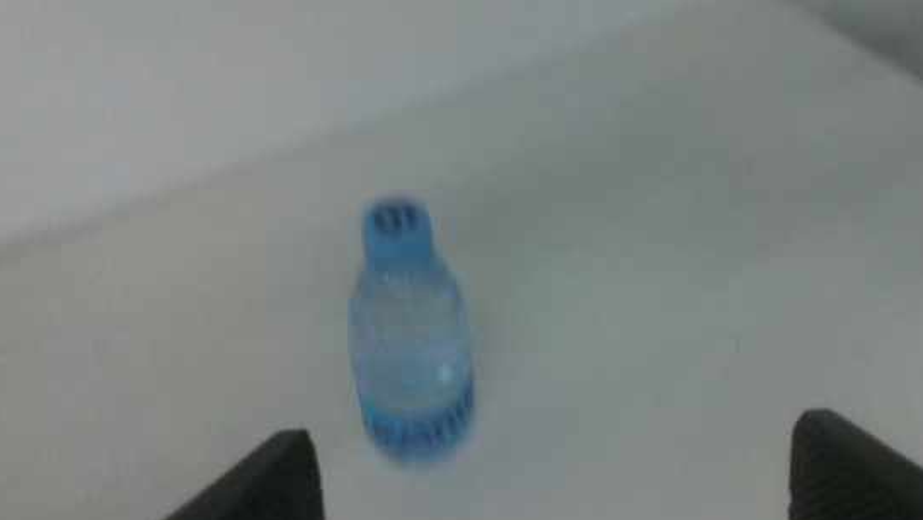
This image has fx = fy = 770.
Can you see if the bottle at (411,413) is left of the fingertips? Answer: yes
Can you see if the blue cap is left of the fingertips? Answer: yes
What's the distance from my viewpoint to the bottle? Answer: about 39.6 centimeters
